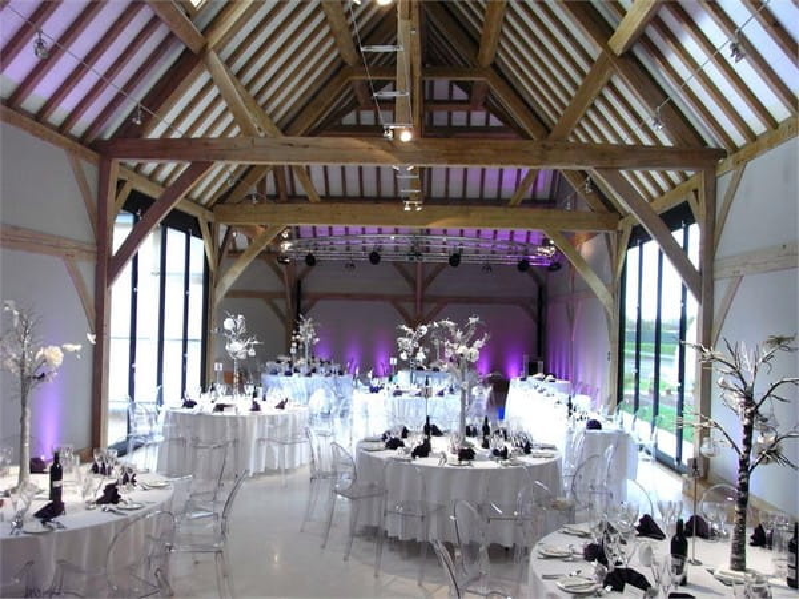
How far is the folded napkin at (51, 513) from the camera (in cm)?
394.5
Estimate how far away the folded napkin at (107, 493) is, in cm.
429.5
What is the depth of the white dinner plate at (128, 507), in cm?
426.6
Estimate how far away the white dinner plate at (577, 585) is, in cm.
315.8
